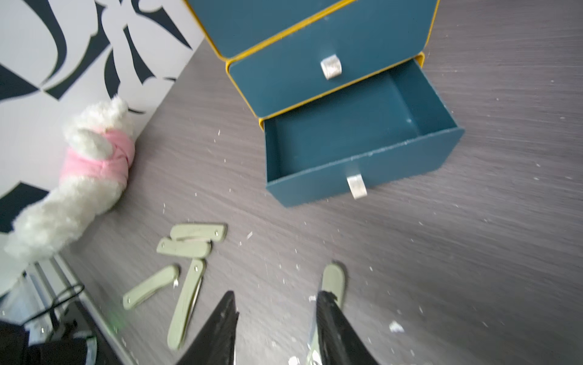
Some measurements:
Straight-line range from the fingertips to the bottom teal drawer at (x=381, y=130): 24.6 centimetres.
